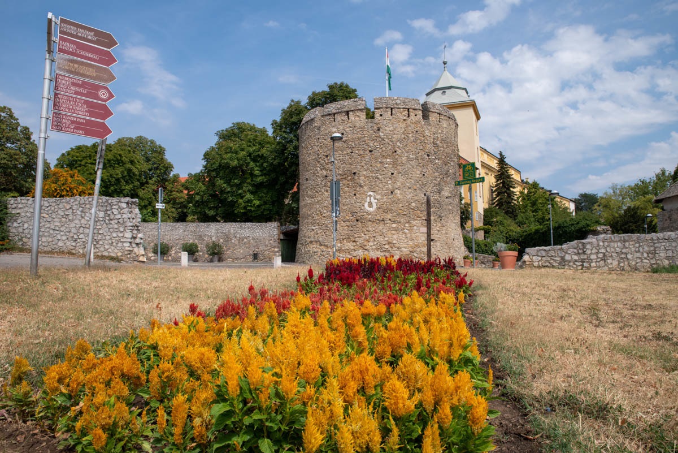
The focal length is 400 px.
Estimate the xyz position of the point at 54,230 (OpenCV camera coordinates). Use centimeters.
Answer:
(-942, 13, 1309)

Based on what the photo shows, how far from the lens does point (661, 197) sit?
26031 mm

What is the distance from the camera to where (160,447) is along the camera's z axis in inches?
92.2

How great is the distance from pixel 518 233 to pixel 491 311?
26784mm

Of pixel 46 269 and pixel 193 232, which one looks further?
pixel 193 232

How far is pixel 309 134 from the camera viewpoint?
2150 cm

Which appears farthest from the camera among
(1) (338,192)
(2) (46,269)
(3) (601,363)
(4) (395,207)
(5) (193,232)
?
(5) (193,232)

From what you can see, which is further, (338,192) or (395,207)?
(395,207)

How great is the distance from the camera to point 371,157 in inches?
786

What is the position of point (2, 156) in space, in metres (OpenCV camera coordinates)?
(-22.47, -4.64, 26.41)

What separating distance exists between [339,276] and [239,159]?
79.3 ft

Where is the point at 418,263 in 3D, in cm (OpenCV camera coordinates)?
(177, 81, 877)

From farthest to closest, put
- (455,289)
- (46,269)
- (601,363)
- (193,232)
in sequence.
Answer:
(193,232) > (46,269) > (455,289) > (601,363)

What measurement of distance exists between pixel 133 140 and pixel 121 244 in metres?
30.4

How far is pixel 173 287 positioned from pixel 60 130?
420 cm

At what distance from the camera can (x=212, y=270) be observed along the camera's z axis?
1098cm

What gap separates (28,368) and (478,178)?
53.2ft

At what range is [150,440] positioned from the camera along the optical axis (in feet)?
7.36

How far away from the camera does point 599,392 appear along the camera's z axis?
291 centimetres

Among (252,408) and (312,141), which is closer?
(252,408)

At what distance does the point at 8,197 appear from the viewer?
1364 centimetres

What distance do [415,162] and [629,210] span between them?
947 inches

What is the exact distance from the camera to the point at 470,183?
16750mm
